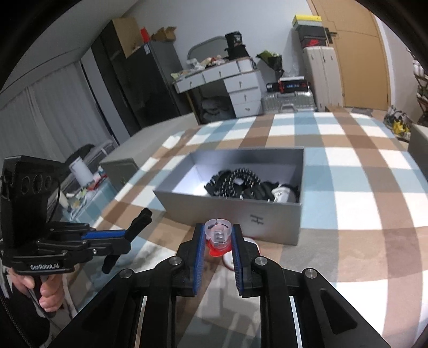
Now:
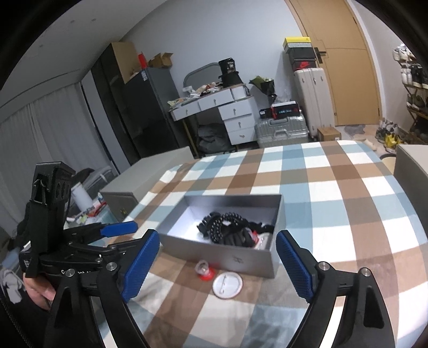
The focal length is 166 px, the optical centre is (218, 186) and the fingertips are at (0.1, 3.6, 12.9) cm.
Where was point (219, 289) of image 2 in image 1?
[231, 260]
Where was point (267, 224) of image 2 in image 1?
[284, 184]
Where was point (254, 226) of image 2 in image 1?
[271, 186]
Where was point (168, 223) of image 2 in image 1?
[172, 181]
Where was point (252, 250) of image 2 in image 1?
[277, 204]
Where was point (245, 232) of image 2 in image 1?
[264, 185]
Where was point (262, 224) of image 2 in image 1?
[279, 184]
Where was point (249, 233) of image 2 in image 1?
[267, 190]
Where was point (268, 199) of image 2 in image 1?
[287, 154]
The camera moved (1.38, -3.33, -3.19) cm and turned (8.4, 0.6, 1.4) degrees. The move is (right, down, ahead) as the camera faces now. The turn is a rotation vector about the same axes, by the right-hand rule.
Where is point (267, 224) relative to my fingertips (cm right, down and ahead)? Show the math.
Same point in image 1: (284, 184)
Lens distortion: too large to triangulate
Depth by eye ≈ 24.1 cm
Right of the camera ≈ 7.4 cm
Down from the camera ≈ 5.9 cm
Offset = (right, down, depth) − fingertips = (7.4, 5.9, 24.1) − (0.1, 3.6, 12.9) = (7.3, 2.3, 11.2) cm
Between the fingers? no
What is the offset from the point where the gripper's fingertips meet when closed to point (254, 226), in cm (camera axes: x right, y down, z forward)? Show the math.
Same point in image 1: (271, 186)
Lens distortion: too large to triangulate
Depth by eye ≈ 25.0 cm
Right of the camera ≈ 5.7 cm
Down from the camera ≈ 6.4 cm
Offset = (right, down, depth) − fingertips = (5.7, 6.4, 25.0) − (0.1, 3.6, 12.9) = (5.6, 2.8, 12.1) cm
Between the fingers? no
